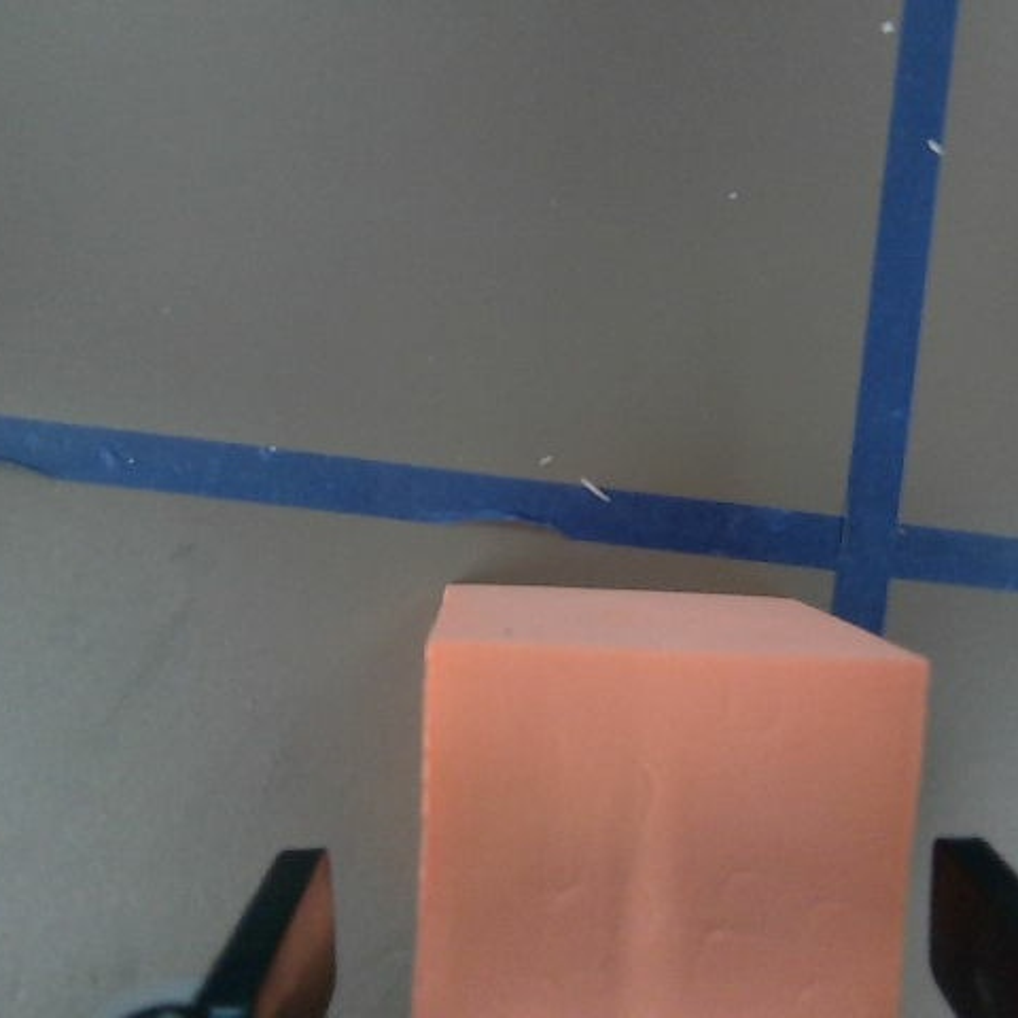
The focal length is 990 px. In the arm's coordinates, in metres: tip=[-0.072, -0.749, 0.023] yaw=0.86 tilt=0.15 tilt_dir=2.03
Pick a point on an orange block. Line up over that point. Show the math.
Orange block: pixel (671, 779)
Spot straight below the gripper: (625, 866)
Error right in the image ~ 0.001 m
Error up in the image ~ 0.025 m
Image right, in the arm's axes = (cos(yaw), sin(yaw)) = (cos(0.86), sin(0.86)) = (0.652, 0.758)
Image up, in the arm's axes = (-sin(yaw), cos(yaw)) = (-0.758, 0.652)
Move = error right * image right + error up * image up = 0.001 * (0.652, 0.758) + 0.025 * (-0.758, 0.652) = (-0.018, 0.017) m
New position = tip + move = (-0.072, -0.749) + (-0.018, 0.017) = (-0.090, -0.732) m
Distance to move = sqrt((-0.018)**2 + 0.017**2) = 0.025 m
Lined up before moving (within 0.02 m)? 0.025 >= 0.02, so no
